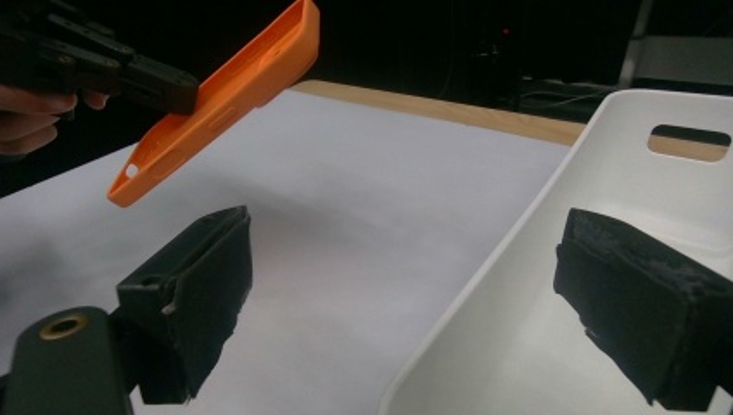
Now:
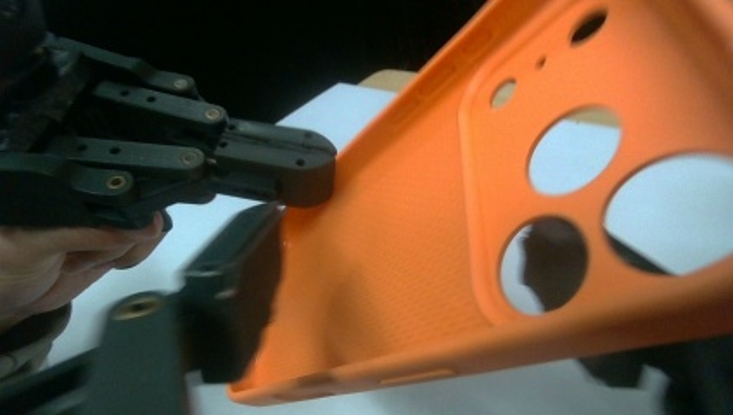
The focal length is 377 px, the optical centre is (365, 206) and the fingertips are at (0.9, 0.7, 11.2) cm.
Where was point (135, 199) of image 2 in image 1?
[73, 74]
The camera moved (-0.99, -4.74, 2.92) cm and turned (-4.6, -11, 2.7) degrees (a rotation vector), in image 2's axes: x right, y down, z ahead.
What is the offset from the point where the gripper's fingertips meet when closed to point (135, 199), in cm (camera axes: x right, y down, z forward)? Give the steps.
Same point in image 1: (73, 74)
Lens distortion: small
Corrected for the turn = (73, 74) rotated by (4.6, 11, -2.7) degrees = (163, 68)
Parallax in y = 68 - 199 = -131 px
Pixels from centre = 68 - 206 = -138 px
Depth = (focal length × move down - pixels from centre × move ahead) / parallax = (377 × (-4.74) - (-138) × 2.92) / (-131) = (-1786.98 - (-402.96)) / (-131) = -1384.02 / (-131) = 10.6 cm
Right of the camera = (x - centre x) × depth / focal length = (135 - 365) × 10.6 / 377 = -6.5 cm
Down from the camera = (y - centre y) × depth / focal length = (199 - 206) × 10.6 / 377 = -0.2 cm
Offset = (right, down, depth) - fingertips = (-6.5, -0.2, 10.6) - (0.9, 0.7, 11.2) = (-7.4, -0.9, -0.6) cm
Would closing now pinch that exact spot? no
